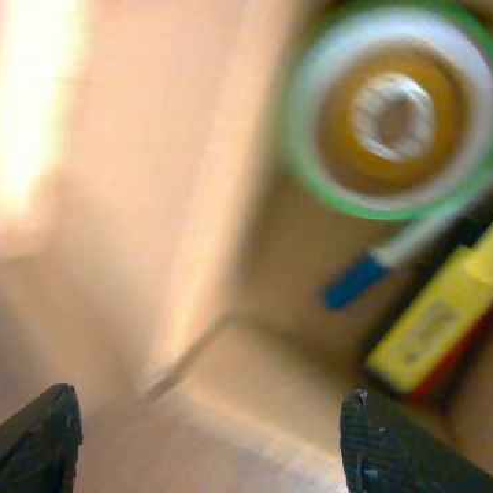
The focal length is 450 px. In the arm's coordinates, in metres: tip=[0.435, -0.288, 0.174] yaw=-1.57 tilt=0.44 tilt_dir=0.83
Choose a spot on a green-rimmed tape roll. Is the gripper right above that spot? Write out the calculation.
Green-rimmed tape roll: at (371, 26)
Spot straight below the gripper: (314, 259)
Offset right in the picture ≈ 0.026 m
Offset up in the picture ≈ 0.112 m
Picture right, in the arm's axes = (cos(yaw), sin(yaw)) = (cos(-1.57), sin(-1.57)) = (0.001, -1.000)
Picture up, in the arm's axes = (-sin(yaw), cos(yaw)) = (1.000, 0.001)
Move = offset right · picture right + offset up · picture up = 0.026 · (0.001, -1.000) + 0.112 · (1.000, 0.001) = (0.112, -0.026) m
Goal = tip + move = (0.435, -0.288) + (0.112, -0.026) = (0.547, -0.314) m
Distance to move = √(0.112² + (-0.026)²) = 0.115 m
Lined up (within 0.02 m)? 0.115 ≥ 0.02, so no
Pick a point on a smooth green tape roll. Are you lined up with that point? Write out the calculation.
Smooth green tape roll: at (299, 114)
Spot straight below the gripper: (314, 259)
Offset right in the picture ≈ -0.003 m
Offset up in the picture ≈ 0.075 m
Picture right, in the arm's axes = (cos(yaw), sin(yaw)) = (cos(-1.57), sin(-1.57)) = (0.001, -1.000)
Picture up, in the arm's axes = (-sin(yaw), cos(yaw)) = (1.000, 0.001)
Move = offset right · picture right + offset up · picture up = -0.003 · (0.001, -1.000) + 0.075 · (1.000, 0.001) = (0.075, 0.003) m
Goal = tip + move = (0.435, -0.288) + (0.075, 0.003) = (0.510, -0.285) m
Distance to move = √(0.075² + 0.003²) = 0.075 m
Lined up (within 0.02 m)? 0.075 ≥ 0.02, so no
